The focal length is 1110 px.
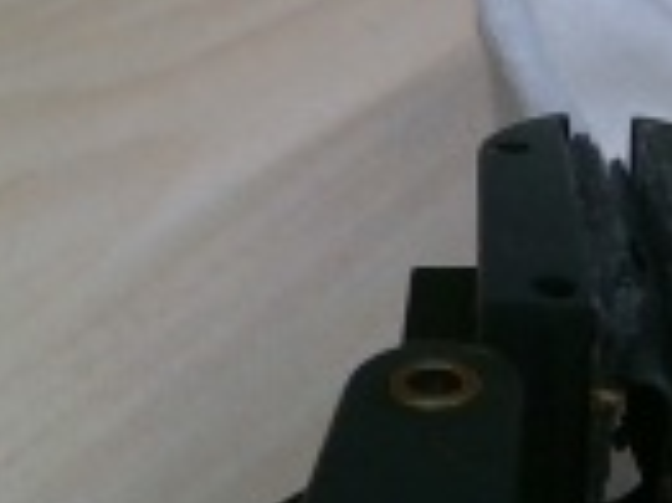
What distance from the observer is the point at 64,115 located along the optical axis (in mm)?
191

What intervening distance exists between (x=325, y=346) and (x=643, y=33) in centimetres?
6.9

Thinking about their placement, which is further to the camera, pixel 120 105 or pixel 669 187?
pixel 120 105

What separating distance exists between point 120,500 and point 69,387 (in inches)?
0.73

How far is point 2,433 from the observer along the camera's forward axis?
0.166 m

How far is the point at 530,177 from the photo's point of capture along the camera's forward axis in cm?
9.4

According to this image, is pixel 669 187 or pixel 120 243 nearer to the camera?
pixel 669 187

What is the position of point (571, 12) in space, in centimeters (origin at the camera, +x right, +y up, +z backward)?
(2.8, 2.9, -13.0)

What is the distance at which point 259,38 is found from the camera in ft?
0.651

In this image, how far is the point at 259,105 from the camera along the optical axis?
0.192m

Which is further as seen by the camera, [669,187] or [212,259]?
[212,259]

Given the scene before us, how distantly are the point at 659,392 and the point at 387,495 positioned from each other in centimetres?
2.8

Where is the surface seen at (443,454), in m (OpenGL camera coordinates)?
(0.007, -0.012, -0.067)

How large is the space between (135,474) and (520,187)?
0.294 feet

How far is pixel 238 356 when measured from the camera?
0.561ft

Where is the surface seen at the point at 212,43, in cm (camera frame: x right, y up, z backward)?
(-2.1, 3.7, -19.8)

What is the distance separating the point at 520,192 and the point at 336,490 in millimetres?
36

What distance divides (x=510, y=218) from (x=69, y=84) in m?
0.123

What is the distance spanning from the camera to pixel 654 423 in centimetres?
8.3

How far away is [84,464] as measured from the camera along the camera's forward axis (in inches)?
6.45

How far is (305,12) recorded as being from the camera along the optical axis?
0.201 meters
